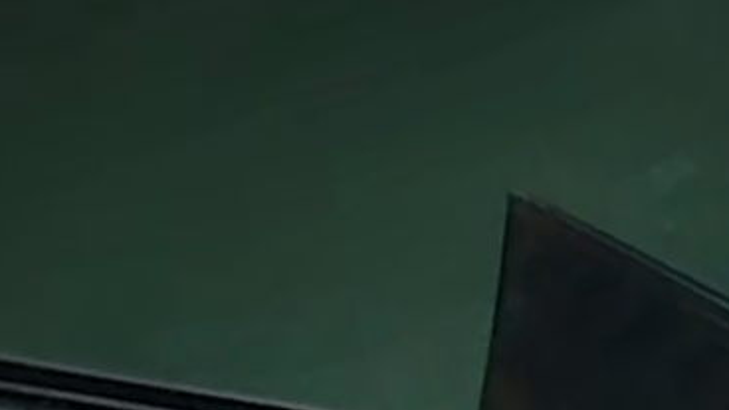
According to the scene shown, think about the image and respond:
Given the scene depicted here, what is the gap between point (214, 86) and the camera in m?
0.922

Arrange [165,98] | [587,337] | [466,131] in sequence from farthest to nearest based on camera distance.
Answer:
[466,131], [165,98], [587,337]

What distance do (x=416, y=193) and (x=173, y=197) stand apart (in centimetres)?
24.0

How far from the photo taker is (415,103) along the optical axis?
3.545 ft

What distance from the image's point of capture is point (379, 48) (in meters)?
0.963

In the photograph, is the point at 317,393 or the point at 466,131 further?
the point at 317,393

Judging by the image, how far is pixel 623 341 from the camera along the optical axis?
819mm

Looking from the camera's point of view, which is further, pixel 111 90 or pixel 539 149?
pixel 539 149

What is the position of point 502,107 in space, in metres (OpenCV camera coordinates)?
(0.135, -0.095, 1.209)

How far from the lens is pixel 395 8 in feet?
3.093

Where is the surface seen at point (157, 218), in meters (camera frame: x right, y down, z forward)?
(-0.184, 0.012, 1.130)

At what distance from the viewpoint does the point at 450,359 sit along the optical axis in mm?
1458

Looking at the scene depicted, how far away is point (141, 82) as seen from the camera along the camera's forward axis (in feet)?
2.808

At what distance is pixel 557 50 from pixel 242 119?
38.4 cm

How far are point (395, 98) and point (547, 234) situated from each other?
251mm

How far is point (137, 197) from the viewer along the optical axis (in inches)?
42.84

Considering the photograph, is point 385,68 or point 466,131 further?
point 466,131

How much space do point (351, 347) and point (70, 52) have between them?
26.64 inches

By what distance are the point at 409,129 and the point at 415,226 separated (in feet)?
0.545

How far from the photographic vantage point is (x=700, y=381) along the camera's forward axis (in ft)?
2.620

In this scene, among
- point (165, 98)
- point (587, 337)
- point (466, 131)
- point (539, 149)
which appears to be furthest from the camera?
point (539, 149)

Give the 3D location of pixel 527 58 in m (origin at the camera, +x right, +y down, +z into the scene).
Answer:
(0.161, -0.144, 1.210)

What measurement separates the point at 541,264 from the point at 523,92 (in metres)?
0.424
